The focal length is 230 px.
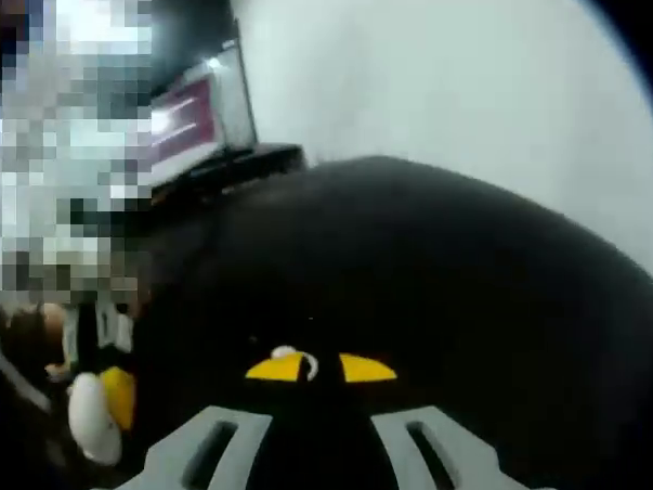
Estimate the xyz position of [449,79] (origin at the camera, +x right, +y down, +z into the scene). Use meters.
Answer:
(0.288, -0.385, 0.372)

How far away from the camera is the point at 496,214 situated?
0.896 feet

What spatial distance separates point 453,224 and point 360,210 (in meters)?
0.135

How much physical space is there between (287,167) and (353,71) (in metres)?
0.706

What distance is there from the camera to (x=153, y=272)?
0.263 metres

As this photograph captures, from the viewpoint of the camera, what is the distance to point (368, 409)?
62mm

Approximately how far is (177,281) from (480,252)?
1.152 feet

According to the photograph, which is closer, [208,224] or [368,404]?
[368,404]

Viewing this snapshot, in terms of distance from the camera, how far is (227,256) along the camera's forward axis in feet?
0.888

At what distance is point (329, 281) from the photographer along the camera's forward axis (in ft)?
0.678

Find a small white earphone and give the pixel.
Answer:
(313, 366)

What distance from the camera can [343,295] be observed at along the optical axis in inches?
7.42

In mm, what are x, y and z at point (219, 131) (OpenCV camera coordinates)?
(-283, -304, 510)

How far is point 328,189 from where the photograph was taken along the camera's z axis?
1.446 ft

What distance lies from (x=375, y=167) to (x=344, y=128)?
37.7 cm

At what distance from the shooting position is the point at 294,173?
60.1 cm

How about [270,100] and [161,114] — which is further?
[270,100]

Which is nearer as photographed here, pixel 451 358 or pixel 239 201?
pixel 451 358
